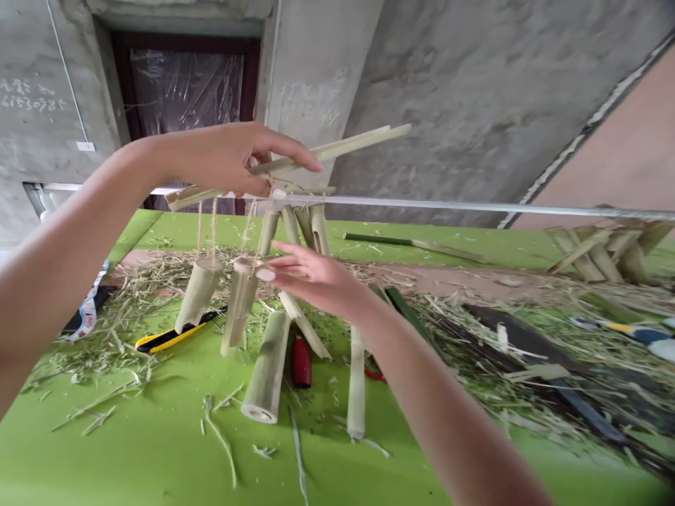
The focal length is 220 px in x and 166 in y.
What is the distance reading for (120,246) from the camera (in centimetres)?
56.3

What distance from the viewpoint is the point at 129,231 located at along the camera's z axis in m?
0.699

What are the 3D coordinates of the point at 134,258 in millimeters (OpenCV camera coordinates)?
(-597, 23, 520)

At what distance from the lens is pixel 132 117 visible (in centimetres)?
121.6

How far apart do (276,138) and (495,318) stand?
28.33 inches

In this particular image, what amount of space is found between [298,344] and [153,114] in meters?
2.220

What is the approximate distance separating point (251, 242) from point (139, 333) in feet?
1.762

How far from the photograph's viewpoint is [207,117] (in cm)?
146.9

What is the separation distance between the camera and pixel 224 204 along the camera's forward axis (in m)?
1.904

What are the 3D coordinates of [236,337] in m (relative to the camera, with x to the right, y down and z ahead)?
(-0.151, 0.183, 0.331)

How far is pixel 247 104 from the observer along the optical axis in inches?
61.26

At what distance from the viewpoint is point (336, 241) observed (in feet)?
3.489

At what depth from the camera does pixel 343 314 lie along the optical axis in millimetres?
222

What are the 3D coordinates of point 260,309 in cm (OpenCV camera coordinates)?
(-15.4, 16.3, 46.4)

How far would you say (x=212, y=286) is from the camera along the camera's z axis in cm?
24.4

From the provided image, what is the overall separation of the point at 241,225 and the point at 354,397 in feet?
2.929

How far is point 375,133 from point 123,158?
0.792ft
